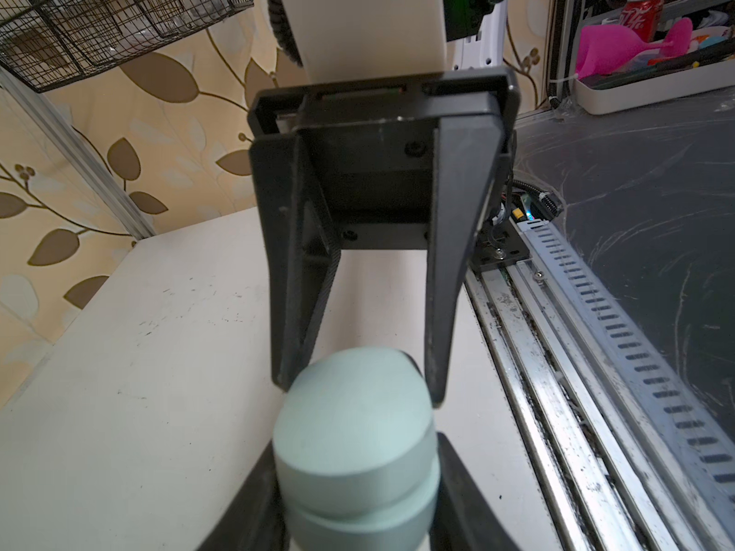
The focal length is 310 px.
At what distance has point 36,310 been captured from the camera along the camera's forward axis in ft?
1.793

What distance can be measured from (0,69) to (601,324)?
102.6 cm

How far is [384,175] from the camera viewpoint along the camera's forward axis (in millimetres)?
128

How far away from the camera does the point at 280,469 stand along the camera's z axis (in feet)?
0.218

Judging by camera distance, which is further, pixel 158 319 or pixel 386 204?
pixel 158 319

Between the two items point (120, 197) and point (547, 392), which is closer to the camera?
point (547, 392)

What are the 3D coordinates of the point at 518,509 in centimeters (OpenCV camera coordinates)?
(11.0, 15.9, 22.6)

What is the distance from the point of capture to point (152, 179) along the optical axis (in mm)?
730

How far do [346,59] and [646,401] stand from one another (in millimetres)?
316

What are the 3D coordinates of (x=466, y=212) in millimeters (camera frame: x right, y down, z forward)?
(29, -17, 90)

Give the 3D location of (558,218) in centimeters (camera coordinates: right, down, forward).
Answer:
(25.5, -7.1, 41.8)

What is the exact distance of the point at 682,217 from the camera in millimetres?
364

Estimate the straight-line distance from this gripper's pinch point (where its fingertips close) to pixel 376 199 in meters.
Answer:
0.094

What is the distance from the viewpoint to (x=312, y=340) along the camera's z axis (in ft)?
0.366

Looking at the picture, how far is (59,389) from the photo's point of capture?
450mm

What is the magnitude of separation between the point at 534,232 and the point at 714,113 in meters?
0.368

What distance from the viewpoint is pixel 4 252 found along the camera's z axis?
52.0 centimetres

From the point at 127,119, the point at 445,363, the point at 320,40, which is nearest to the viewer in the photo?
the point at 445,363

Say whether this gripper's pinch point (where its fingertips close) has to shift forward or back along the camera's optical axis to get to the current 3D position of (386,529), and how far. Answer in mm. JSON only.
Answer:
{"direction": "back", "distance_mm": 36}

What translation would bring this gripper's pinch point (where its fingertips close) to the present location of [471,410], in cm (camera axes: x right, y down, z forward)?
(9.7, 6.4, 18.7)

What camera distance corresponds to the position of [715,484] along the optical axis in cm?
20.8

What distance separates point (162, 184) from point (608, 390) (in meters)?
0.899

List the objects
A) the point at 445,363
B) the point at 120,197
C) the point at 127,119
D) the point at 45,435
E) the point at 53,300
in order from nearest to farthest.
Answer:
the point at 445,363 < the point at 45,435 < the point at 53,300 < the point at 127,119 < the point at 120,197

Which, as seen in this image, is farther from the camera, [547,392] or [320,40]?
[547,392]

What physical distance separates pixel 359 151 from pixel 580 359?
0.942 feet

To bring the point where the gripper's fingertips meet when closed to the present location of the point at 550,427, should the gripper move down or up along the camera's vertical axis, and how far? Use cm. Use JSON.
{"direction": "down", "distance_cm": 6.6}

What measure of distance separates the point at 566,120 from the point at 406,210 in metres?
0.624
